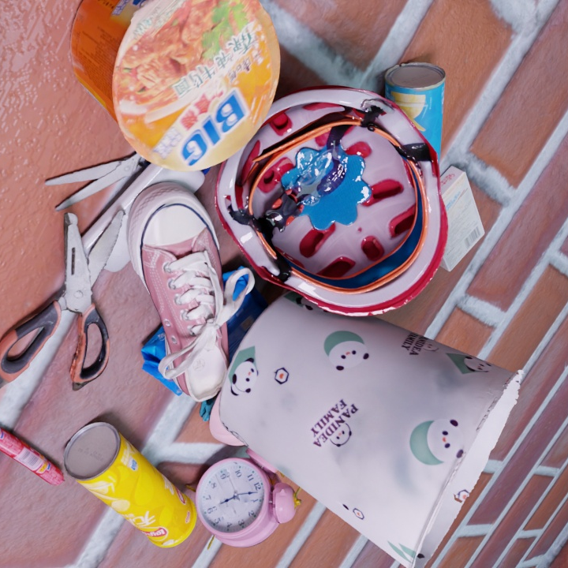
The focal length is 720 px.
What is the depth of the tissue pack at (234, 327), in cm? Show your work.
Edges: (154, 377), (258, 291)
Actual size parallel to the image plane ≈ 15.5 cm
Size in the image = √((258 - 154)² + (377 - 291)²) = 135 px
Distance = focal length × actual size / size in the image = 720 × 15.5 / 135 = 82.7 cm
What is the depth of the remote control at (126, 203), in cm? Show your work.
Edges: (197, 171), (105, 269)
Actual size parallel to the image plane ≈ 12.9 cm
Size in the image = √((197 - 105)² + (269 - 171)²) = 134 px
Distance = focal length × actual size / size in the image = 720 × 12.9 / 134 = 69.3 cm
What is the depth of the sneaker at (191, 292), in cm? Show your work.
Edges: (162, 181), (214, 397)
Actual size parallel to the image plane ≈ 21.6 cm
Size in the image = √((214 - 162)² + (397 - 181)²) = 222 px
Distance = focal length × actual size / size in the image = 720 × 21.6 / 222 = 70.1 cm
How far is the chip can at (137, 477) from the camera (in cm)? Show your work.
Edges: (73, 434), (186, 539)
Actual size parallel to the image plane ≈ 18.3 cm
Size in the image = √((186 - 73)² + (539 - 434)²) = 154 px
Distance = focal length × actual size / size in the image = 720 × 18.3 / 154 = 85.6 cm
